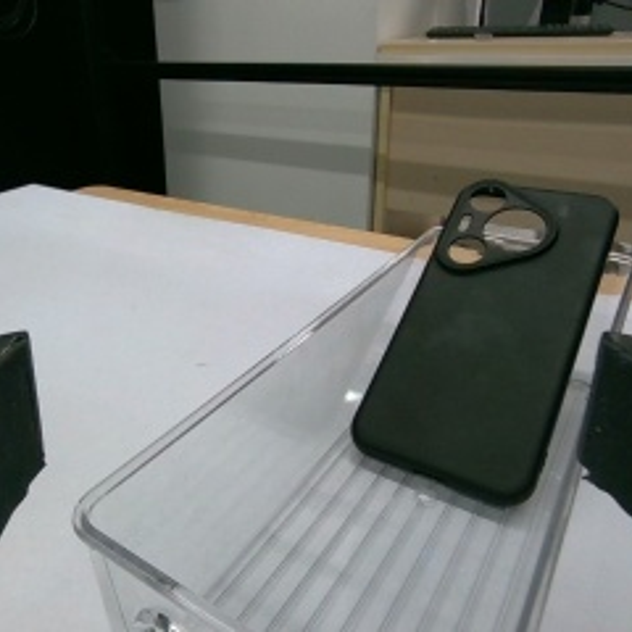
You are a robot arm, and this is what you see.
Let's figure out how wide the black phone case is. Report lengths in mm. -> about 73 mm
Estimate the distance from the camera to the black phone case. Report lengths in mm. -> about 240 mm
